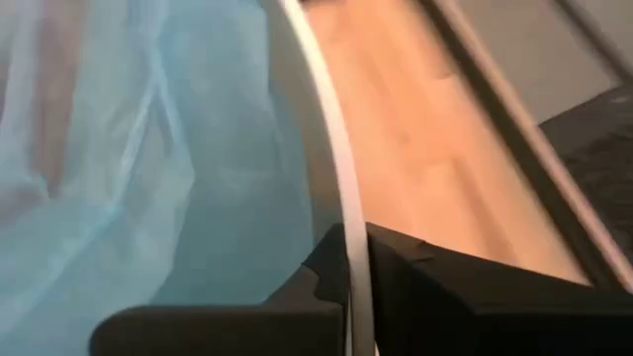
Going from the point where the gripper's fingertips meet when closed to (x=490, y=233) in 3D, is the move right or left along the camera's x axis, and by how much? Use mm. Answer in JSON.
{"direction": "right", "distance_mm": 178}

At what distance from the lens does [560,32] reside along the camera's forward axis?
124.5 cm

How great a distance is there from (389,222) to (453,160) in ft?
0.353

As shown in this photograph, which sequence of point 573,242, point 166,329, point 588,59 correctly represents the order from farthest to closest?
point 588,59 → point 573,242 → point 166,329

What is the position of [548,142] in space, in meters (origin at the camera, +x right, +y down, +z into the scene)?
(0.407, -0.065, 0.561)

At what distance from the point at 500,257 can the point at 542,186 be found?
92mm

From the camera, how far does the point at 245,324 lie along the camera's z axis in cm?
3.6

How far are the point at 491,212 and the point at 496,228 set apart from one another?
19 millimetres

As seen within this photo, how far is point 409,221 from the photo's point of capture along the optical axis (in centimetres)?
36.4

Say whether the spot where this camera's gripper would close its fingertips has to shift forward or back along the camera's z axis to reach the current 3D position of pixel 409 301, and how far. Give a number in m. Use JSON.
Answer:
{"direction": "back", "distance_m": 0.050}

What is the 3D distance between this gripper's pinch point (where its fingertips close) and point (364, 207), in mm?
271

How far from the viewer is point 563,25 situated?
1254mm

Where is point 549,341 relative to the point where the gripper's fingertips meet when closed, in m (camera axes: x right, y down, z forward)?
(0.015, -0.001, -0.074)

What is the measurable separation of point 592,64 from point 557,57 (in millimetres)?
123

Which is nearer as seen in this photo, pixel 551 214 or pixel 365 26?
pixel 551 214

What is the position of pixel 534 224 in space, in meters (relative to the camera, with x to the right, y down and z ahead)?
(0.236, 0.049, 0.345)

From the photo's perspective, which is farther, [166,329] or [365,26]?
[365,26]

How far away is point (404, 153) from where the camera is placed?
1.274 ft

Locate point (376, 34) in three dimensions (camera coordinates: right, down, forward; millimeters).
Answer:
(81, -203, 445)

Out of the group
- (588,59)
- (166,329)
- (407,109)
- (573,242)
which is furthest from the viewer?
(588,59)

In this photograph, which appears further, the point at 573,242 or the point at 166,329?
the point at 573,242

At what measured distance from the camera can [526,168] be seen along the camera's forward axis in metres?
0.358

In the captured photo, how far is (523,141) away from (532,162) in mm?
25

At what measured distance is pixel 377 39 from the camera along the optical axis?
44.2 cm

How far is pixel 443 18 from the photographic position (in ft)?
1.389

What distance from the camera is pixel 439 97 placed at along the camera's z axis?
404 millimetres

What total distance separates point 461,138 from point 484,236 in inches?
4.64
